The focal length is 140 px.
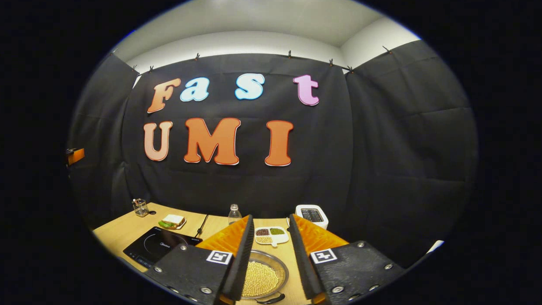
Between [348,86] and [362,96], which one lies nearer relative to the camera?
[362,96]

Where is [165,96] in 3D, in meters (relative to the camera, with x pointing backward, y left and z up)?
(-0.718, 0.765, 0.467)

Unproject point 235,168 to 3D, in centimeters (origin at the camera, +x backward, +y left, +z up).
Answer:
(-78.5, 20.7, -10.7)

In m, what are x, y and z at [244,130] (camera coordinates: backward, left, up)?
(-0.788, 0.154, 0.148)

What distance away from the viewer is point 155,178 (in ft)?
2.339

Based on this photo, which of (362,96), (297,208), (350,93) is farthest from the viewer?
(350,93)

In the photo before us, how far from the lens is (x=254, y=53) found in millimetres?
794

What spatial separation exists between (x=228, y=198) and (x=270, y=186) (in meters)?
0.273

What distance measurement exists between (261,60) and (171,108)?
74.4cm

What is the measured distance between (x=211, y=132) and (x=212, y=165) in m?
0.225

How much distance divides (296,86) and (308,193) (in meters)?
0.791

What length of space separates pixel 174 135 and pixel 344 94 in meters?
1.230

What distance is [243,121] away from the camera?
0.787 meters

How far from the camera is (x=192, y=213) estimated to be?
2.224ft

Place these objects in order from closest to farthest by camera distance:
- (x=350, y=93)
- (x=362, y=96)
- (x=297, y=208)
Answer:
(x=297, y=208) → (x=362, y=96) → (x=350, y=93)

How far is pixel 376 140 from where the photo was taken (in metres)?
0.658

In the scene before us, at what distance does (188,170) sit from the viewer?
74.4 centimetres

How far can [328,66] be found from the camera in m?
0.867

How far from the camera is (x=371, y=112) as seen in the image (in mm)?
690

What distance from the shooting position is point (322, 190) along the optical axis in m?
0.820

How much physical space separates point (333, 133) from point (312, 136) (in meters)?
0.155

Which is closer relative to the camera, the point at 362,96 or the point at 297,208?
the point at 297,208

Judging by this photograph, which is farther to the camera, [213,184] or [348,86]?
[348,86]
